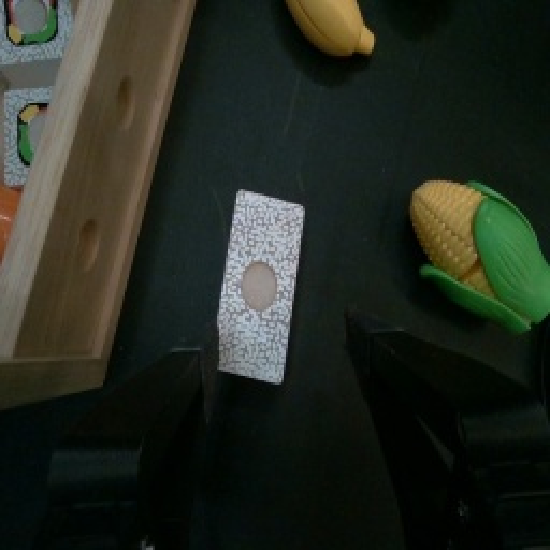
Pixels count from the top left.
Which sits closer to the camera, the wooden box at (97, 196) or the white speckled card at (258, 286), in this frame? the wooden box
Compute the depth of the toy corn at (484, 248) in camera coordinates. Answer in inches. 6.5 inches
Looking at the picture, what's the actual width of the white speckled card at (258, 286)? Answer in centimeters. 3.6 centimeters
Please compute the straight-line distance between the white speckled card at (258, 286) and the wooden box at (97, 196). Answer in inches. 3.2 inches
